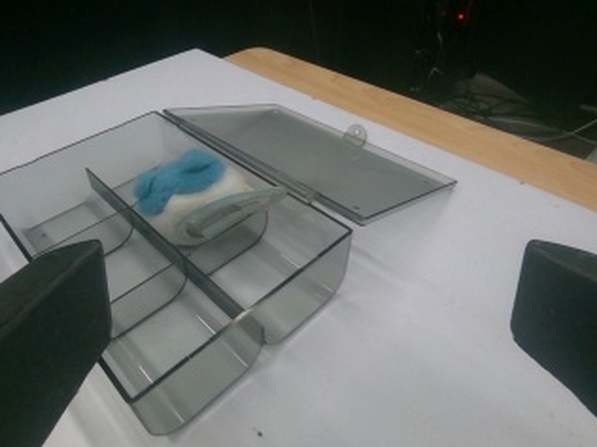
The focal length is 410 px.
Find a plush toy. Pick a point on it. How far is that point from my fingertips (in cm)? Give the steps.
Where the fingertips would meet: at (296, 250), depth ≈ 11.2 cm
Plush toy: at (195, 195), depth ≈ 22.5 cm
Ahead = object depth - fingertip depth = 22.5 - 11.2 = 11.3 cm
Right of the fingertips ≈ -4.6 cm
Down from the fingertips ≈ -2.3 cm
Straight-line distance = √(ahead² + right² + down²) = √(11.3² + (-4.6)² + (-2.3)²) = 12.4 cm
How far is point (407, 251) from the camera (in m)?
0.252
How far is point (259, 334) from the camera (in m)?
0.185
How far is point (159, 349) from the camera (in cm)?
20.6
